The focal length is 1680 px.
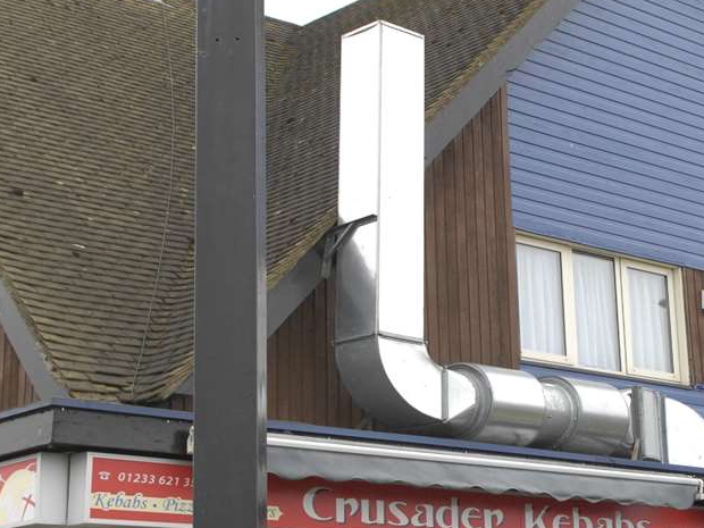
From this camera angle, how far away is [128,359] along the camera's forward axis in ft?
38.7

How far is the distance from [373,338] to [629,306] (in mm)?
3720

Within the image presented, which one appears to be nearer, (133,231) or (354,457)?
(354,457)

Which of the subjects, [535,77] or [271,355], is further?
[535,77]

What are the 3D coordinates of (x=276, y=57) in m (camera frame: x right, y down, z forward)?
(-0.80, -2.24, 18.42)

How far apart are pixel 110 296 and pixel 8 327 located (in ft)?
3.21

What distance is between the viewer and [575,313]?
565 inches

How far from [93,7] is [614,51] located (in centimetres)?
569

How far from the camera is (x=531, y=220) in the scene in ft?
47.1

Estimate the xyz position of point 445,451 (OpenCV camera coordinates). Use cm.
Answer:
(63, 126, 1133)

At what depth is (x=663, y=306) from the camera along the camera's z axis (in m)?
15.2

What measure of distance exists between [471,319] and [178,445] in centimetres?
390

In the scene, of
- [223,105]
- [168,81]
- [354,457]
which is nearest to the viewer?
[223,105]

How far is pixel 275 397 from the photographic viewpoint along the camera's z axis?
12.1 metres

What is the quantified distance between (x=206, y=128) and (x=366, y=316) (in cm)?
549

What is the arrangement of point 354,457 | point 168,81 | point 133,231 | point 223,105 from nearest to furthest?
point 223,105
point 354,457
point 133,231
point 168,81

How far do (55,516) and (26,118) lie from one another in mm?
5625

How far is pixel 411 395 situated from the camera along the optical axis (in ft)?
39.1

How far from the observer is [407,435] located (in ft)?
37.8

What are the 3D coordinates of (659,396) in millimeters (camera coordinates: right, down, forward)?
(2532, 1096, 13718)

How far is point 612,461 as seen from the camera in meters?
12.4

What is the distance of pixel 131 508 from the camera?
395 inches

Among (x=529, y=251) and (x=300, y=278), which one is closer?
(x=300, y=278)
